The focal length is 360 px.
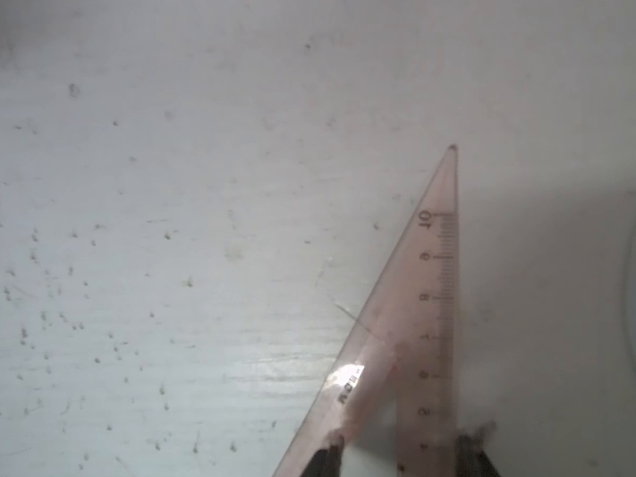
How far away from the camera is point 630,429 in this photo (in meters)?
0.076

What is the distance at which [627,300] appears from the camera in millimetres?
74

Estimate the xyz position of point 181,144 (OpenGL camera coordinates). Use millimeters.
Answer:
(-36, 24, -113)

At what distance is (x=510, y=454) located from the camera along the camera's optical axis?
0.088 m

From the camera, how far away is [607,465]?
0.079m

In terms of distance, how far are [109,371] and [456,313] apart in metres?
0.113

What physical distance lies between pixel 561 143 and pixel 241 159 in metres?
0.084

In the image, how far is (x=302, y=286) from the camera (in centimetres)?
10.4

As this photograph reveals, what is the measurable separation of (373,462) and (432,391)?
0.028m

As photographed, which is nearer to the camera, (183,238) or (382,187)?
(382,187)

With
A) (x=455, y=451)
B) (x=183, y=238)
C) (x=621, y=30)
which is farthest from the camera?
(x=183, y=238)

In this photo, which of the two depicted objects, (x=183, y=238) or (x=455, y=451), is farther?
(x=183, y=238)

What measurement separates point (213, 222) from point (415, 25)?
2.89 inches

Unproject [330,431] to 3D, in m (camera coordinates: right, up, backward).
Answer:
(0.004, -0.054, -0.106)

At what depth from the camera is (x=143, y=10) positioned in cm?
11.3

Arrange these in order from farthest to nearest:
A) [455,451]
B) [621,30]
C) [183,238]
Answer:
[183,238] > [455,451] > [621,30]

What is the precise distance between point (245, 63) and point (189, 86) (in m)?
0.017

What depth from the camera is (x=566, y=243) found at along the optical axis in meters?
0.078

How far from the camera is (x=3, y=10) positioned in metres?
0.130

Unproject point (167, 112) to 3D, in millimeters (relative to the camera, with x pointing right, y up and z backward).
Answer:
(-40, 32, -114)

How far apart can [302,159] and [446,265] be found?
1.85 inches

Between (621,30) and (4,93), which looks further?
(4,93)

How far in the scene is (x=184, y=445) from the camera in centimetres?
12.5
